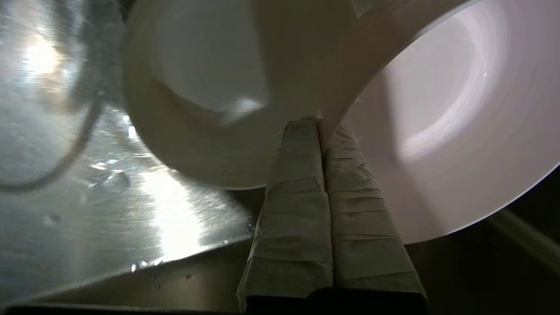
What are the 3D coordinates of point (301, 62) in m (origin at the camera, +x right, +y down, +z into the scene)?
(0.014, -0.062, 0.211)

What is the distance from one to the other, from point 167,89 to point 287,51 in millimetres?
77

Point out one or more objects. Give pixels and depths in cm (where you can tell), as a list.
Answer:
- white bowl (223, 66): 19.7 cm
- pale pink bowl (468, 107)

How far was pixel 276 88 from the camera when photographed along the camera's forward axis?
0.697 feet

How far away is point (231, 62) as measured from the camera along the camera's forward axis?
0.648 ft

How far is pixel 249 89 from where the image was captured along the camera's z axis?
0.21 m

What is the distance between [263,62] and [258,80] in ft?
0.04

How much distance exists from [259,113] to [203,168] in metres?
0.05

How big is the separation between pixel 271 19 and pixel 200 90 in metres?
0.06

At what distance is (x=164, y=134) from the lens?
200 millimetres

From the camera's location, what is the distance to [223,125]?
0.697ft

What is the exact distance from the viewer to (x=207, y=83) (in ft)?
0.65

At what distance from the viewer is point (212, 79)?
198 mm

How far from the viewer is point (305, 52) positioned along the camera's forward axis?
20.9cm

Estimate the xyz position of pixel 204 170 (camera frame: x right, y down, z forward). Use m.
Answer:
(-0.048, 0.008, 0.211)
